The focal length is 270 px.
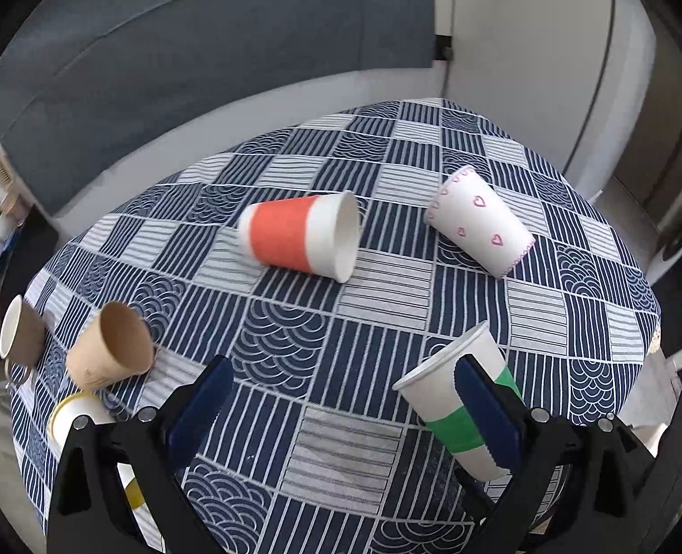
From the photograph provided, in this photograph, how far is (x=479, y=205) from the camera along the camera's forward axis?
0.200 meters

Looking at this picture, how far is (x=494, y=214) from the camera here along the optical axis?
0.647 ft

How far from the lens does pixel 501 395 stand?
7.6cm

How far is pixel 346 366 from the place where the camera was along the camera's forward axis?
7.84 inches

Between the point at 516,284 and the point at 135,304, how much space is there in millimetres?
396

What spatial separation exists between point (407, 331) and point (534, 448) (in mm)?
160

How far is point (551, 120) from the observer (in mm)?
430

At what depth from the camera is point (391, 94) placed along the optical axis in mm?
648

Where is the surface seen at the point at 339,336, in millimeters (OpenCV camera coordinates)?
(-1, 46, 212)

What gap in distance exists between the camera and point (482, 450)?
11.7 cm

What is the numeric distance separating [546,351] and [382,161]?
11.51 inches

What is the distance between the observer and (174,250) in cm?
27.4

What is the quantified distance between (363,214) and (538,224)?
21.9 cm

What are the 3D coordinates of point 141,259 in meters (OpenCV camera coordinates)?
(-0.245, -0.022, 0.271)

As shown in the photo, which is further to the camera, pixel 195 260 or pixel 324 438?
pixel 195 260

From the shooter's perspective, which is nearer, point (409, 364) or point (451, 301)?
point (409, 364)

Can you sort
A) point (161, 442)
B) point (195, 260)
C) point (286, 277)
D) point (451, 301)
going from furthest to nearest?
1. point (195, 260)
2. point (286, 277)
3. point (451, 301)
4. point (161, 442)

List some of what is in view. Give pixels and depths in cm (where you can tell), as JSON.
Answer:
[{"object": "brown mug", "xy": [18, 334]}, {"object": "heart-print cup", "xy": [477, 222], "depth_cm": 20.2}, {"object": "orange-band cup", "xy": [299, 240]}, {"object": "round table", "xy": [610, 347]}, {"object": "brown kraft cup", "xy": [112, 347], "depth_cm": 18.0}]
